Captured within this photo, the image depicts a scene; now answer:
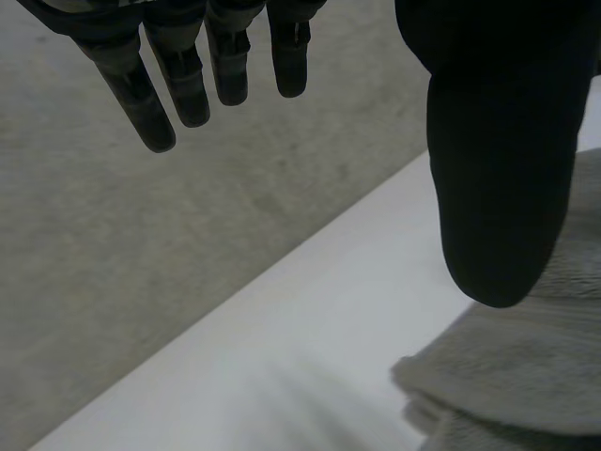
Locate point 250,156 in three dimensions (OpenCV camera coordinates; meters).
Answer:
(-0.094, -0.132, 0.675)

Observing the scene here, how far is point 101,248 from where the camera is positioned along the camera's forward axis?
574 mm

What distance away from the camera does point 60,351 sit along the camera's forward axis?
55.4 centimetres

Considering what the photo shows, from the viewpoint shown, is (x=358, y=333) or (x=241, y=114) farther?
(x=241, y=114)

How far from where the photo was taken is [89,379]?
57.2 centimetres

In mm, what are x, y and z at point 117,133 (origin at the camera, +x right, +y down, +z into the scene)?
(-290, -150, 579)

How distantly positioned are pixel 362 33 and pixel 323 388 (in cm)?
71.9

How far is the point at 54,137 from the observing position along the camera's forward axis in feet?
1.778

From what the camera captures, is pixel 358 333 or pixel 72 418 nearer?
pixel 358 333

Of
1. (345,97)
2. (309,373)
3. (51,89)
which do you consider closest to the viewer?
(309,373)

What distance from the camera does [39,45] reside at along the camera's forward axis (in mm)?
530

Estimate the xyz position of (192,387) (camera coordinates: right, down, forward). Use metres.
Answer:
(-0.132, 0.194, 0.446)

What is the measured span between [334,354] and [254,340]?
146 millimetres

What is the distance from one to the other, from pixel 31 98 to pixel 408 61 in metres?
0.724

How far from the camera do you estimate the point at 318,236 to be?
70.7 cm

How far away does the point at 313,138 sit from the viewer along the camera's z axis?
73.0 cm

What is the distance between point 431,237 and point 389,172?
0.376 meters

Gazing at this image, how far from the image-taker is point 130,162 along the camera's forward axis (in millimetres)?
589

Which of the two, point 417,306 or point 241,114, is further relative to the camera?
point 241,114

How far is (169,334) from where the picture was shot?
62.1 centimetres

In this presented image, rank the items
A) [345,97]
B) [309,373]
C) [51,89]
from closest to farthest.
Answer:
[309,373], [51,89], [345,97]

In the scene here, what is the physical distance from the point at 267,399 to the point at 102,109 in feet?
1.623

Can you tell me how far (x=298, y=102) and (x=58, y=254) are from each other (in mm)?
484
